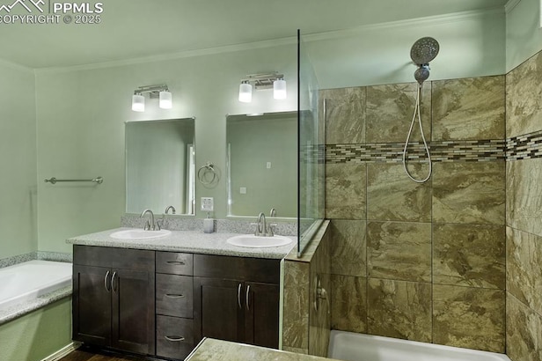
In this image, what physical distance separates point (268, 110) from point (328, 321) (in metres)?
1.77

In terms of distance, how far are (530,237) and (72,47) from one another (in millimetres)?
3775

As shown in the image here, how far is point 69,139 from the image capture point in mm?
2968

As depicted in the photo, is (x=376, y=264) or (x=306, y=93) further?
(x=376, y=264)

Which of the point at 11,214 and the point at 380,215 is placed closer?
the point at 380,215

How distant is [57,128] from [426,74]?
11.6ft

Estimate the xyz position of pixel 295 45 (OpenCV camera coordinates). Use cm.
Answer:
(21, -117, 239)

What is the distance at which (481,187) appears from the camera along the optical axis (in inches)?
75.8

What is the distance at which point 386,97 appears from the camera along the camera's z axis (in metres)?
2.11

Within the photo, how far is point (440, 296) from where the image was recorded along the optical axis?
6.56 feet

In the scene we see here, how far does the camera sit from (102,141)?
289cm

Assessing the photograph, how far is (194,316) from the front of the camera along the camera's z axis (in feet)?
6.47

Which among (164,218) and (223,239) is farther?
(164,218)

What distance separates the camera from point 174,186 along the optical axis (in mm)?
2688

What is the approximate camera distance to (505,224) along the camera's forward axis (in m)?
1.89

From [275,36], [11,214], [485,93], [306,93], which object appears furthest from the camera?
[11,214]

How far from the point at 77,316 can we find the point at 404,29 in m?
3.43

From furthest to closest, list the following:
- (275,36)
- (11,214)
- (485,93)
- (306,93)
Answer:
(11,214)
(275,36)
(485,93)
(306,93)

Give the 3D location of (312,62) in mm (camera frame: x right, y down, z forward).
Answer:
(346, -970, 2275)

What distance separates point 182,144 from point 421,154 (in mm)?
2067

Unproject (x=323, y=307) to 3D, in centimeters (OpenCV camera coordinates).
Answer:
(33, 79, 171)

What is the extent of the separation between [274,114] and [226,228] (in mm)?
1109

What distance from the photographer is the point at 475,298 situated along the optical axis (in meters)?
1.94
